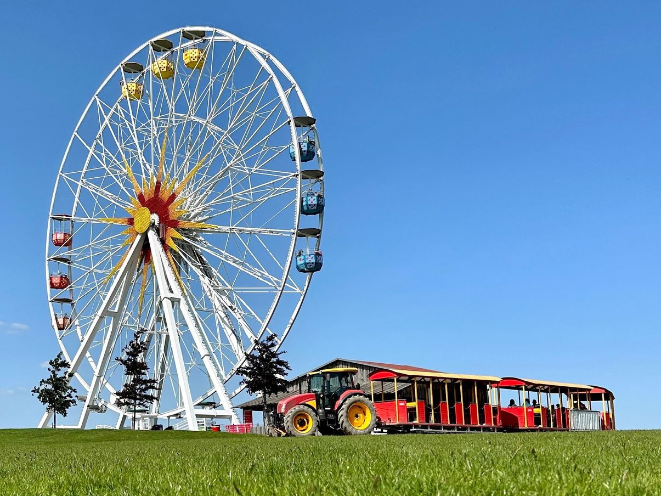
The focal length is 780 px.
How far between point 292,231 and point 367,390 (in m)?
8.80

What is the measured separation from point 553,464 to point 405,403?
2358cm

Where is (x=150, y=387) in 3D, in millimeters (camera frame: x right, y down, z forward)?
(-9165, 7061, 39407)

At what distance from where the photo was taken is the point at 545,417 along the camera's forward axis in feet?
108

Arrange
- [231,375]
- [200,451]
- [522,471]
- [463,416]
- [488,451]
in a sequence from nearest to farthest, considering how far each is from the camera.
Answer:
[522,471]
[488,451]
[200,451]
[463,416]
[231,375]

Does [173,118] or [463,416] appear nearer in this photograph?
[463,416]

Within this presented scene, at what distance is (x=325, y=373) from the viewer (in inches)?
983

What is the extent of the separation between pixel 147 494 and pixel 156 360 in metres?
37.2

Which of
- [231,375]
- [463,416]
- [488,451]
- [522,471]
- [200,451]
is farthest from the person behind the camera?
[231,375]

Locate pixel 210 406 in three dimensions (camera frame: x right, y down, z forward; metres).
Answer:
(-5.76, 7.65, 37.40)

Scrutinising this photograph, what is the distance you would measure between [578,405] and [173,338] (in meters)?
18.9

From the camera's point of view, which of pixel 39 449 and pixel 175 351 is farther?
pixel 175 351

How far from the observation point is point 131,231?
39168 mm

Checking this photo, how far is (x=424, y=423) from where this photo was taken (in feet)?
93.0

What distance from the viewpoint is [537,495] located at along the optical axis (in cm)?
352

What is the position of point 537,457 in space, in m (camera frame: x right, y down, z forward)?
(1.57, 1.59, 5.91)

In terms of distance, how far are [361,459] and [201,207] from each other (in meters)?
32.6

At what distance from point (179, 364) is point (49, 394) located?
38.8 ft

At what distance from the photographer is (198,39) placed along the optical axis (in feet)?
133

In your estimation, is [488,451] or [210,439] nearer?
[488,451]

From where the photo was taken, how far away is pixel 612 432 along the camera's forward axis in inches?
636

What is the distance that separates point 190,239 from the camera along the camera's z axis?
38.3 meters

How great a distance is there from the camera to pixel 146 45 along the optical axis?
42.7 meters
